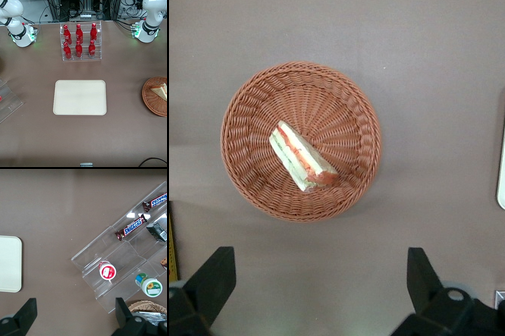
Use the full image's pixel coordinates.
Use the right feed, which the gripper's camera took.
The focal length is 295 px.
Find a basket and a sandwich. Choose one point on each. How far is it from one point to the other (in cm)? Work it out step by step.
Basket: at (248, 100), depth ≈ 54.1 cm
Sandwich: at (300, 156), depth ≈ 50.0 cm
Offset in the image plane ≈ 14.6 cm
Depth offset = 54.1 - 50.0 = 4.1 cm
Total distance = sqrt(offset in the image plane^2 + depth offset^2) = sqrt(14.6^2 + 4.1^2) = 15.2 cm
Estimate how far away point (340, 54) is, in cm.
55.7
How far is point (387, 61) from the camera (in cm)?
55.9
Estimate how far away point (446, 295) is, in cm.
10.5
